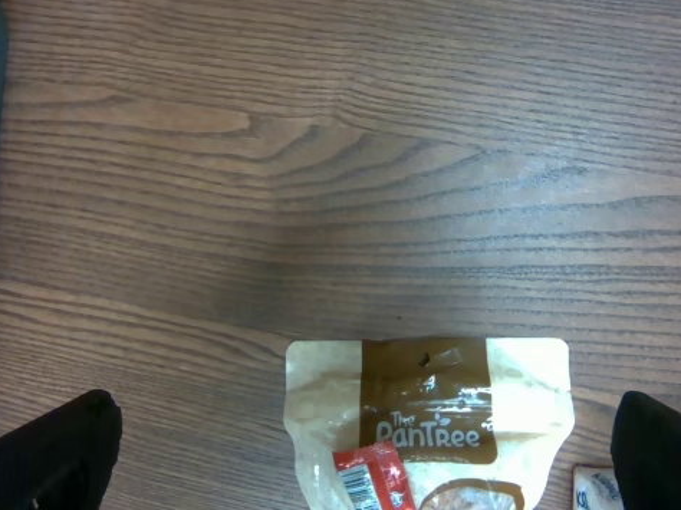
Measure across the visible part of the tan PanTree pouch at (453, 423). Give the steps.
True size ≈ 15.5 cm
Edges: (285, 423), (572, 423)
Apparent size = 572 − 285 = 287 px
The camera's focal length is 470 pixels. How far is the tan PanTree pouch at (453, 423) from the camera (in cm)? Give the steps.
Distance = focal length × true size ÷ apparent size = 470 × 15.5 ÷ 287 = 25.4 cm
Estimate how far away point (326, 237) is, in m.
0.27
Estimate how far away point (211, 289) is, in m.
0.28
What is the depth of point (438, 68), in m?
0.25
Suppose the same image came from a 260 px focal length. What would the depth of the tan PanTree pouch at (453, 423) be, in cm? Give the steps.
Distance = focal length × true size ÷ apparent size = 260 × 15.5 ÷ 287 = 14.0 cm
